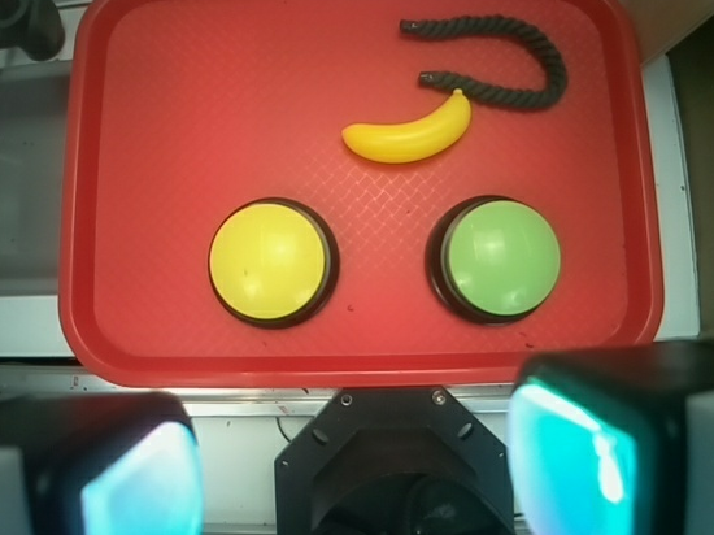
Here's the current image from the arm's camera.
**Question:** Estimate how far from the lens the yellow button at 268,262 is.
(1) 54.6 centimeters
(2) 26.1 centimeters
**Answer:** 2

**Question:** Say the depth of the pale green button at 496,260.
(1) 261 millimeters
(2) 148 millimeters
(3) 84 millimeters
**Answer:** 1

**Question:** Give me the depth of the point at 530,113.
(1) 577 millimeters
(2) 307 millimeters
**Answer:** 2

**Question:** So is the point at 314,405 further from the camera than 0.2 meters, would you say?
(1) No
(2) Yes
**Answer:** 2

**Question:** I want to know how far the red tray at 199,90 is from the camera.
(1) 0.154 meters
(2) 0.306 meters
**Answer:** 2

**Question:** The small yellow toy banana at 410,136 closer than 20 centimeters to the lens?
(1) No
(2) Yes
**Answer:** 1

